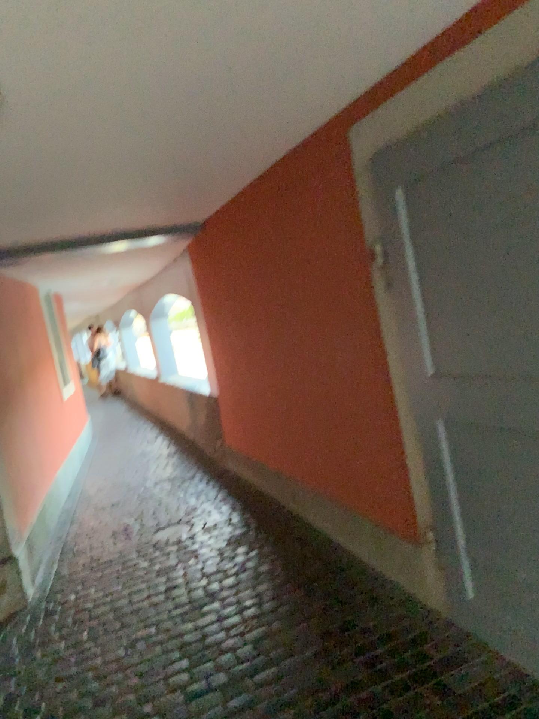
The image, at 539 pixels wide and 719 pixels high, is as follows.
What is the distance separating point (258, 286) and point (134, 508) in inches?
81.5

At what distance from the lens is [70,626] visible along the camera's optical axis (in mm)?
2965

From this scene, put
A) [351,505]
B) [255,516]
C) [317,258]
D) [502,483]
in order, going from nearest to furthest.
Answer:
[502,483] → [317,258] → [351,505] → [255,516]

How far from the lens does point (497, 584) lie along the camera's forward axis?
81.5 inches

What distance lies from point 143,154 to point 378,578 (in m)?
2.19

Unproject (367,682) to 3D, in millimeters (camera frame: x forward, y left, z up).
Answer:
(2178, -364, -1208)

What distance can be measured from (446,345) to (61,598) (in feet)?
8.36

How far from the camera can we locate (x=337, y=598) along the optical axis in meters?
2.76

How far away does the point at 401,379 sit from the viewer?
7.76 ft

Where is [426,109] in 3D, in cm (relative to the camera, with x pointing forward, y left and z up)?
(193, -51, 78)

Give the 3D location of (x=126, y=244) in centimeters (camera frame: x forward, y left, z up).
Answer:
(438, 104, 79)

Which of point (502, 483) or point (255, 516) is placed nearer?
point (502, 483)

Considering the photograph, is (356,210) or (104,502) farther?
(104,502)

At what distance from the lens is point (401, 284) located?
2230 mm

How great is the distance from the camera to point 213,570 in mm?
3268

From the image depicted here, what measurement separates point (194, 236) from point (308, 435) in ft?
6.72

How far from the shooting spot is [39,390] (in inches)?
192

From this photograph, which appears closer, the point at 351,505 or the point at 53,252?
the point at 351,505

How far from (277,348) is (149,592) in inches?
59.8

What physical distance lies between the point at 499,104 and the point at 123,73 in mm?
1028

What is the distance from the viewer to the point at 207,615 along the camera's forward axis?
2.82m

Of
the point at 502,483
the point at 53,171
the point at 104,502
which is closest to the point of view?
the point at 502,483

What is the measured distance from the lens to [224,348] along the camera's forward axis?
4641mm
